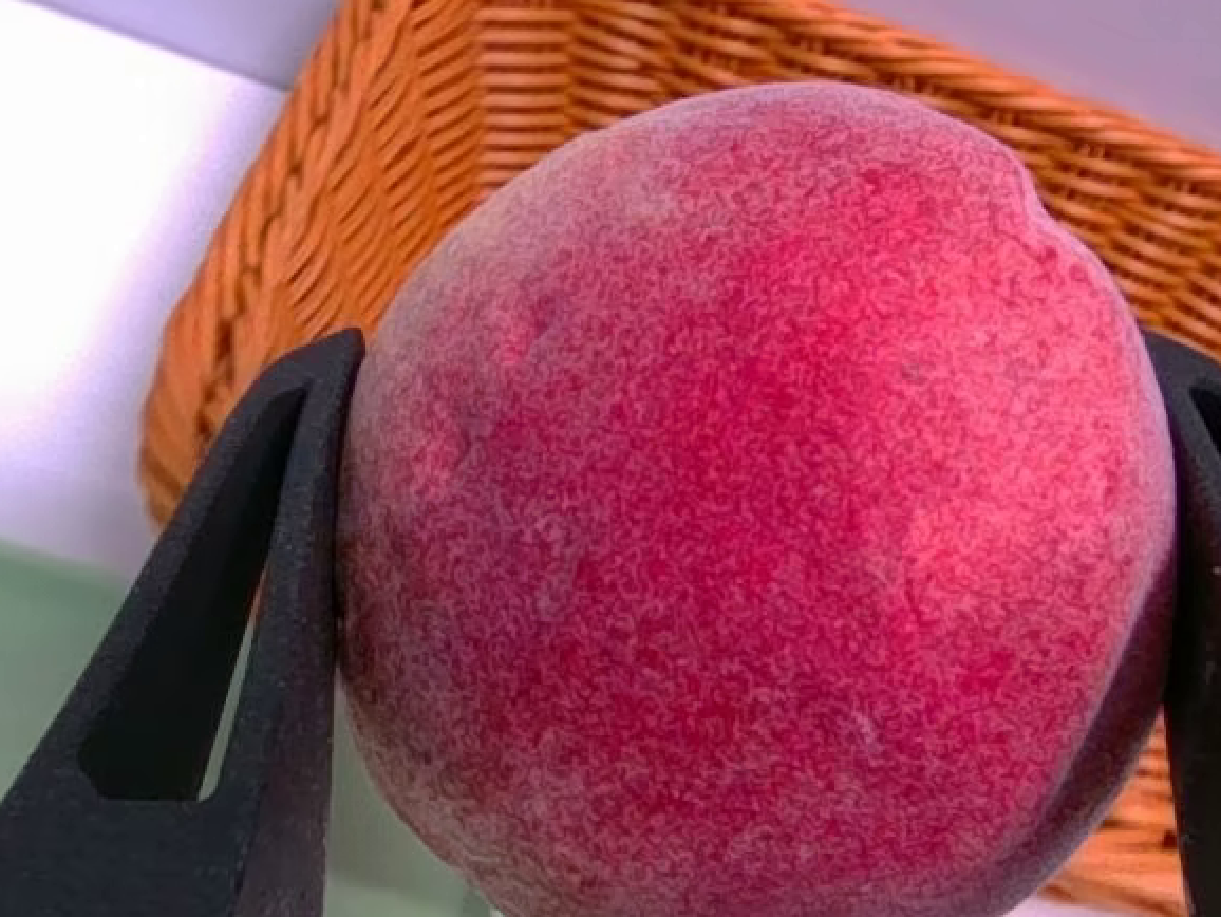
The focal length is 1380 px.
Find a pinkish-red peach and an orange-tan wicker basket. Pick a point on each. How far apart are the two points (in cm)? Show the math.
Pinkish-red peach: at (761, 444), depth ≈ 9.1 cm
Orange-tan wicker basket: at (537, 22), depth ≈ 32.6 cm
Difference across the image ≈ 10.4 cm
Depth difference = 32.6 − 9.1 = 23.5 cm
Total distance = √(difference across the image² + depth difference²) = √(10.4² + 23.5²) = 25.7 cm
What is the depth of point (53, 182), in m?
0.348
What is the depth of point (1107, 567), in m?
0.095
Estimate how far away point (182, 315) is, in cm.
22.7
